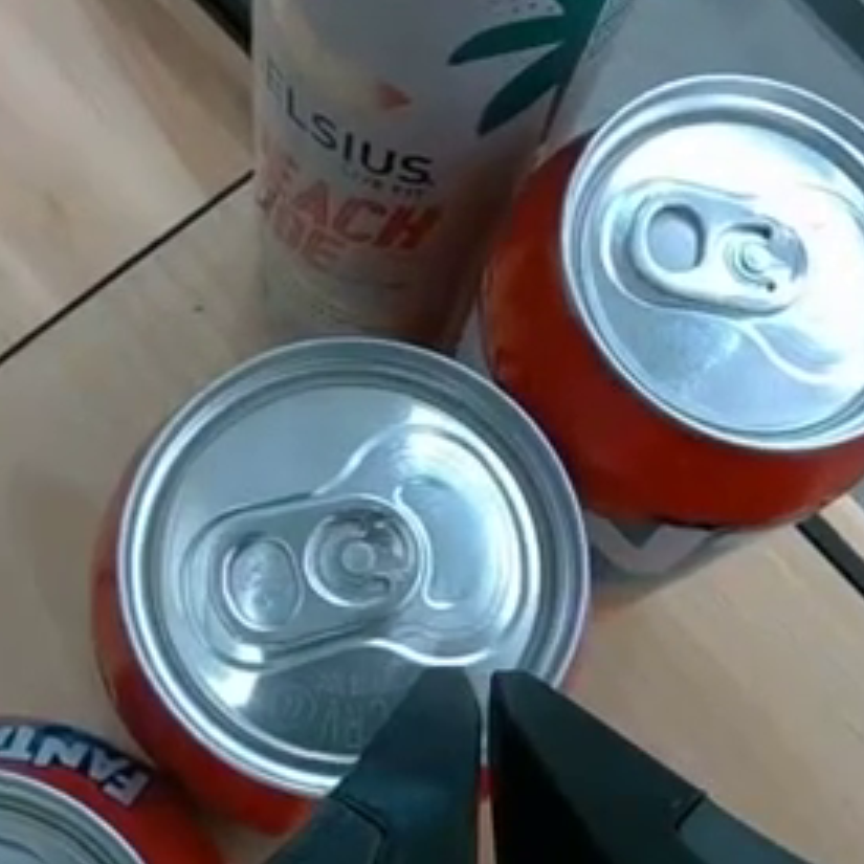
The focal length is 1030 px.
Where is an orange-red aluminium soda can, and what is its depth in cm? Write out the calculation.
Pixel: (714, 287)
Endpoints: (621, 111), (822, 506)
Size in pixels = sqrt((822 - 621)^2 + (506 - 111)^2) = 443 px
True size: about 6.0 cm
Depth = focal length * true size / size in pixels = 1030 * 6.0 / 443 = 14.0 cm
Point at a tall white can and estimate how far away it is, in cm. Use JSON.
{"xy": [422, 83], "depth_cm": 13.7}
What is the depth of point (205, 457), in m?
0.116
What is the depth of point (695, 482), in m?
0.133
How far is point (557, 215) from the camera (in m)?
0.134
